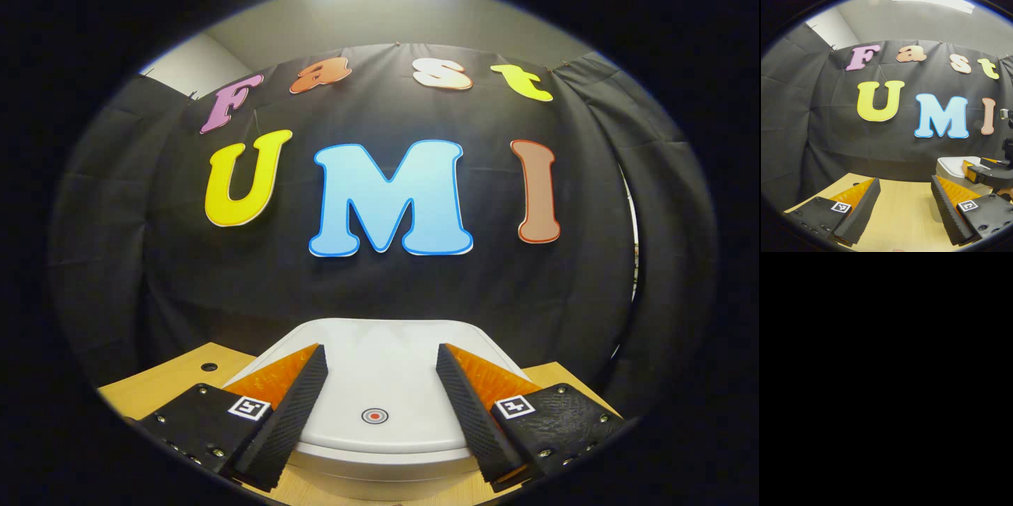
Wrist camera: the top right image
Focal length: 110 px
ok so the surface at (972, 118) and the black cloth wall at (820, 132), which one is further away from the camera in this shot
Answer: black cloth wall at (820, 132)
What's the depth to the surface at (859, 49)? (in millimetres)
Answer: 836
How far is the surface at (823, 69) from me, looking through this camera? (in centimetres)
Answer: 88.1
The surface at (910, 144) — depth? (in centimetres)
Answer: 72.9
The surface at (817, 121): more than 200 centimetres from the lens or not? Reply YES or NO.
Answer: NO
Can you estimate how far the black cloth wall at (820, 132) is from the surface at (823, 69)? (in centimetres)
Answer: 73.1
